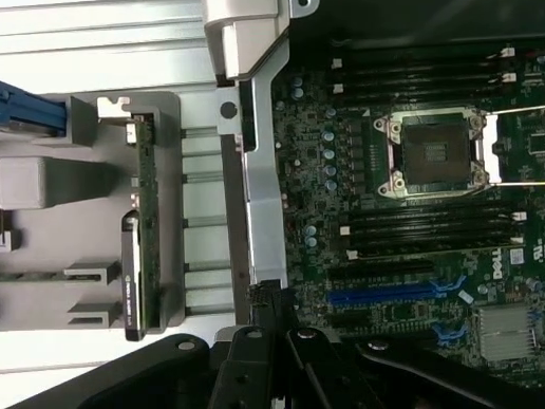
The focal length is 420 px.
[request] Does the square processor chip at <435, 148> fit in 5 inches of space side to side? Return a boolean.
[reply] true
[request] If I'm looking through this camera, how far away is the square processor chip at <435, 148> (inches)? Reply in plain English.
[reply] About 13.8 inches.
